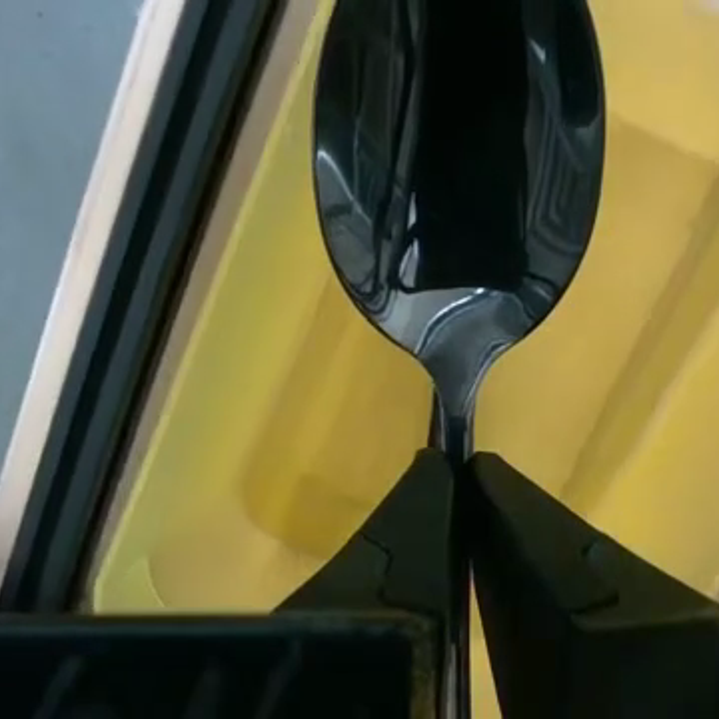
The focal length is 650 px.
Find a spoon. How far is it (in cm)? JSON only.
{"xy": [460, 82], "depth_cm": 9.4}
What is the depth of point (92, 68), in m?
1.035
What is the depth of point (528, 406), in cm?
20.0
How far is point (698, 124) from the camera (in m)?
0.178
